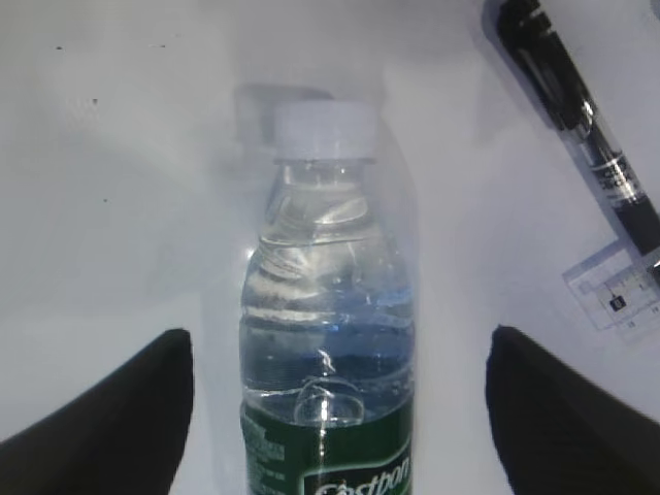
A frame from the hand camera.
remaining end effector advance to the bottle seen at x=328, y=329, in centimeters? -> 3.1
